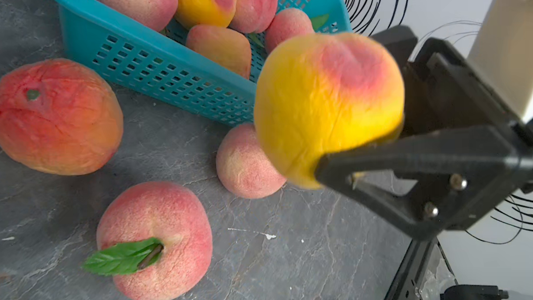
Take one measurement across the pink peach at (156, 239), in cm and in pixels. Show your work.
Physical span ≈ 7.5 cm
Edges: (131, 187), (182, 293)
Span in the image = √((182 − 131)² + (293 − 187)²) = 118 px
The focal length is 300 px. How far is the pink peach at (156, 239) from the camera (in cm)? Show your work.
Distance from the camera = focal length × physical span / span in the image = 300 × 7.5 / 118 = 19.1 cm
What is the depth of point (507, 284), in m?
0.651
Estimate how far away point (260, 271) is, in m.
0.319
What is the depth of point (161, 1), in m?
0.253
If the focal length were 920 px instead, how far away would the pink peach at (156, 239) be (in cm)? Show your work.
Distance from the camera = focal length × physical span / span in the image = 920 × 7.5 / 118 = 58.5 cm
